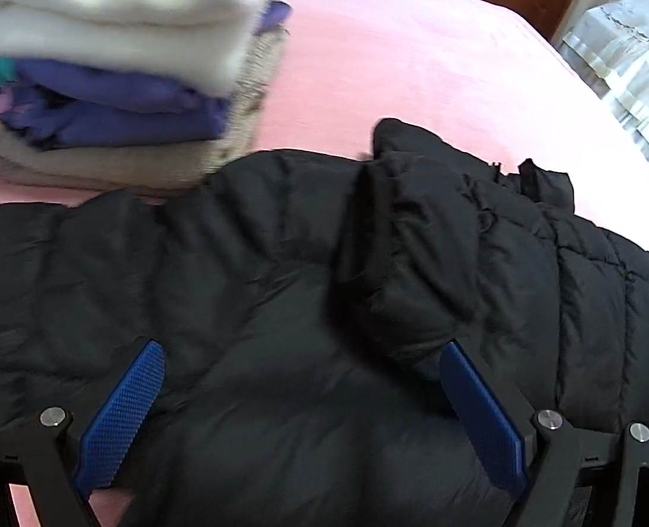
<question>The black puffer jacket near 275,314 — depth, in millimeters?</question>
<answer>approximately 173 millimeters</answer>
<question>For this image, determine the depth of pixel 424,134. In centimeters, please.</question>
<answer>approximately 26.4 centimeters</answer>
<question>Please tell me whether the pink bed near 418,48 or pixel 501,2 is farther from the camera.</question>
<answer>pixel 501,2</answer>
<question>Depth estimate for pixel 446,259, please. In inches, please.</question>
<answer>approximately 6.5 inches</answer>
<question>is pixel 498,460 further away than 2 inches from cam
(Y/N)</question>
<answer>Y</answer>
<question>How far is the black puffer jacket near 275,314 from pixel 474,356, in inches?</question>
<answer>approximately 3.9 inches</answer>
